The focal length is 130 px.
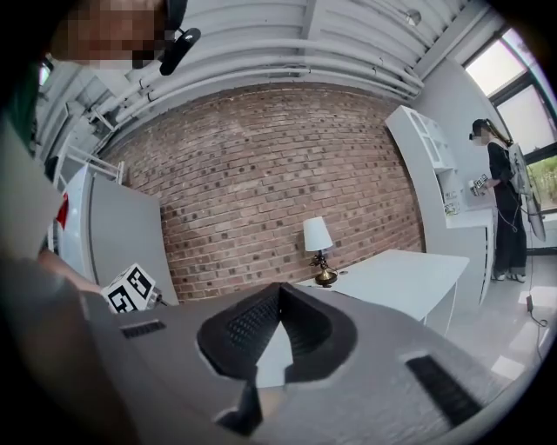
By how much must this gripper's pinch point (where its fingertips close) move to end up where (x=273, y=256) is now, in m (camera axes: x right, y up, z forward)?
(-0.041, -0.196, 0.695)

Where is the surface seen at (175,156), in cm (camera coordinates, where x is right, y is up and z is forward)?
(-84.3, 48.3, 81.8)

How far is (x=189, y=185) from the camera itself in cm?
80.6

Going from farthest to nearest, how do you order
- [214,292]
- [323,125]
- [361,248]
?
1. [323,125]
2. [361,248]
3. [214,292]

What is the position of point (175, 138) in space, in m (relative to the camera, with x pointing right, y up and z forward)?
(-0.905, 0.674, 0.833)

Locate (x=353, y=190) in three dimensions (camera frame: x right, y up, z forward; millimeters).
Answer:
(539, 199, 892)

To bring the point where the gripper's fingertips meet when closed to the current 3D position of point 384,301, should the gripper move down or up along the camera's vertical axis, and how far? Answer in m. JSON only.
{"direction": "down", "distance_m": 0.265}

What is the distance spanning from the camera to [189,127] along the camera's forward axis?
85.3 cm

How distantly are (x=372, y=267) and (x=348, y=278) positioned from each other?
0.183m

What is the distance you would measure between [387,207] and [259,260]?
3.529ft

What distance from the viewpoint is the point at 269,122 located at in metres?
0.902

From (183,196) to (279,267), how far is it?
826 mm

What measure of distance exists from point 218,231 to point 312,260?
636mm

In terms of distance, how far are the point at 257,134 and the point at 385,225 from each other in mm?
1233

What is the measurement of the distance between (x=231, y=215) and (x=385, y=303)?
89.9 cm

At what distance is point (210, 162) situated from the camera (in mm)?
834

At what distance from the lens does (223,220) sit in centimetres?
80.2

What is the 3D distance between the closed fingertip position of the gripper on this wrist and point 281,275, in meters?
0.755

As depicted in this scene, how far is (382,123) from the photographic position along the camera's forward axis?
1009 mm

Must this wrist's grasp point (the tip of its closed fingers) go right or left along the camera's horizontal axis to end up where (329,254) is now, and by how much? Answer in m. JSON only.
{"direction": "right", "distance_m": 0.329}

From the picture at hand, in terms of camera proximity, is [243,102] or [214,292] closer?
[214,292]

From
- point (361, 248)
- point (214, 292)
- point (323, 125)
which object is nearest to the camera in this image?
point (214, 292)

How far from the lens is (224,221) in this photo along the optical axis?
0.802 metres

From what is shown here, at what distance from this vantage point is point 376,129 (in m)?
0.989

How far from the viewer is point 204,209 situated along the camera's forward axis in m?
0.799

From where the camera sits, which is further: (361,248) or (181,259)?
(361,248)

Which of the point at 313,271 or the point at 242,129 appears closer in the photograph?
the point at 313,271
